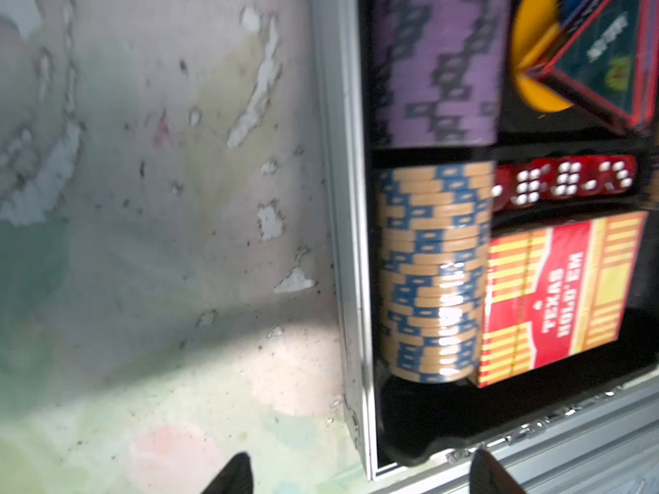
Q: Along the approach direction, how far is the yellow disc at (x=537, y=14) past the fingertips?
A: 6.9 cm from the fingertips.
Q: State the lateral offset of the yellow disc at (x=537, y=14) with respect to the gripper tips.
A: My estimate is 5.8 cm right.
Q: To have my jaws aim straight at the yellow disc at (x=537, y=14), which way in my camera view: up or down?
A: I'd say up.
